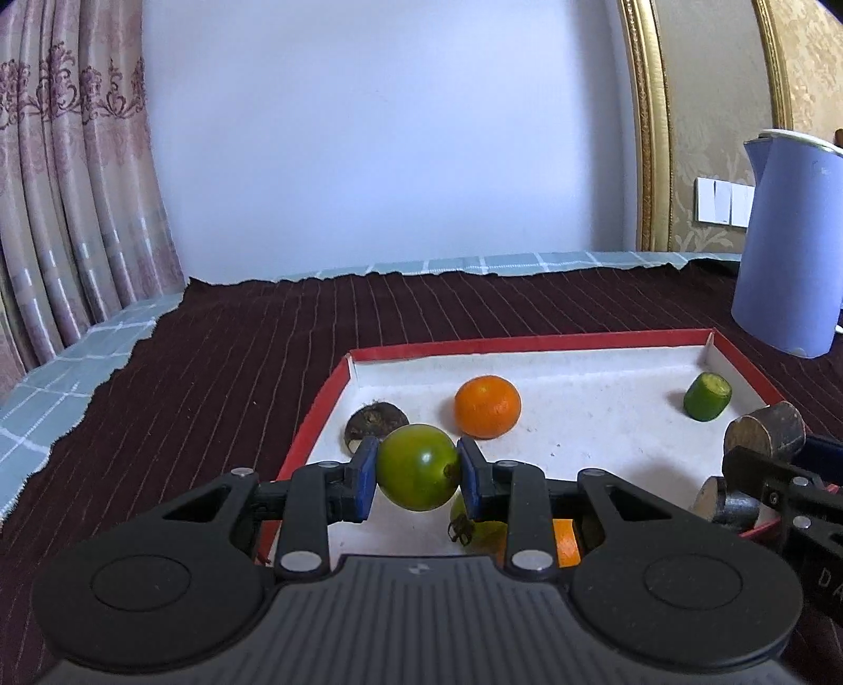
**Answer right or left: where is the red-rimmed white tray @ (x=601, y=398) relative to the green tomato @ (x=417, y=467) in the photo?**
right

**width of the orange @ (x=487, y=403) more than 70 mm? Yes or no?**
no

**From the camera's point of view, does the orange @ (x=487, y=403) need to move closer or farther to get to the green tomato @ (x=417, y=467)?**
closer

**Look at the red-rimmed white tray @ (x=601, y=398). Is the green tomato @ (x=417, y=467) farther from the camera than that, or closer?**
closer

